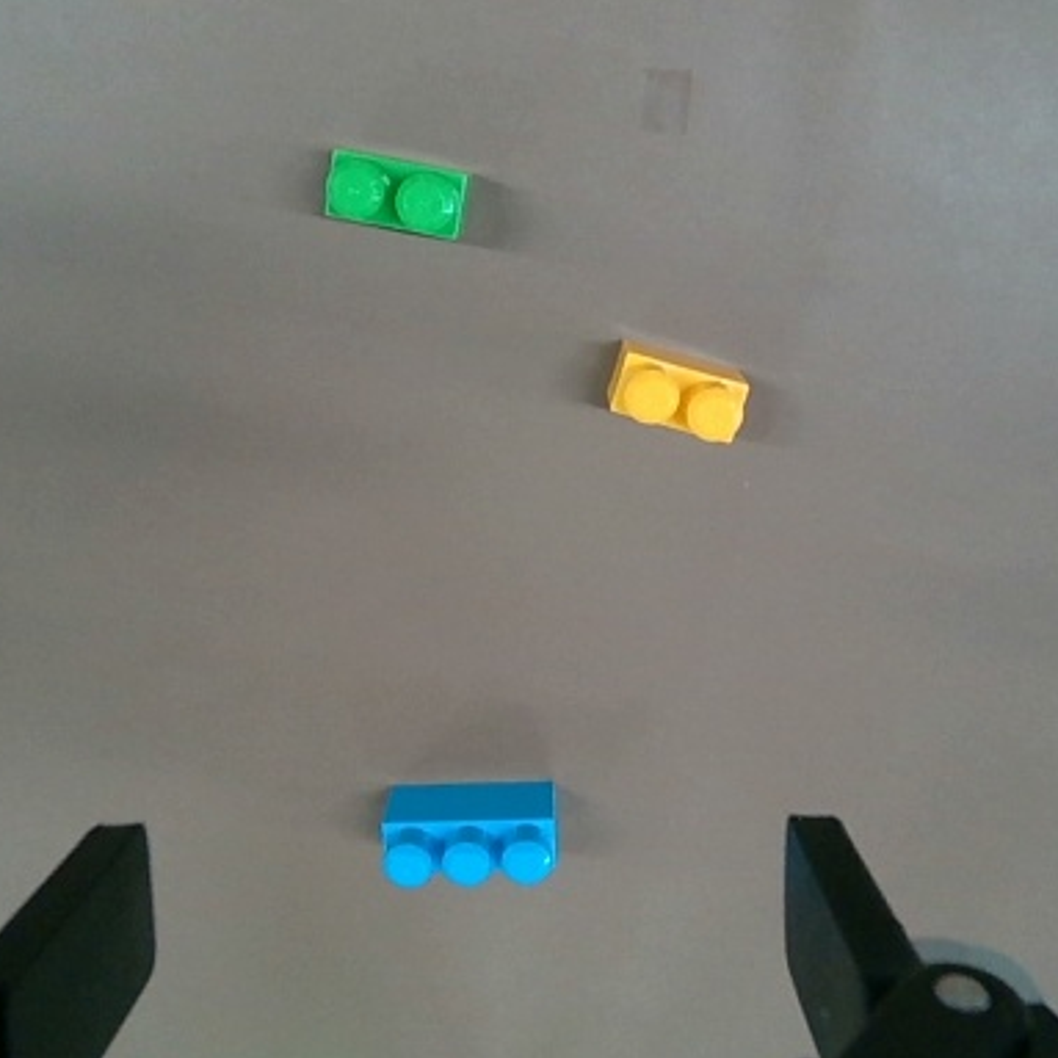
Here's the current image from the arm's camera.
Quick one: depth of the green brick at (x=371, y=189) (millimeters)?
The depth is 483mm.

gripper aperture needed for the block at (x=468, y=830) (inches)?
2.3in, roughly.

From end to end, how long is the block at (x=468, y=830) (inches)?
3.7in end to end.

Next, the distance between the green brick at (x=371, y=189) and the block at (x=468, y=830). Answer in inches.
Straight line: 13.4in.

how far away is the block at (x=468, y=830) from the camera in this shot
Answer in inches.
Approximately 22.8in.

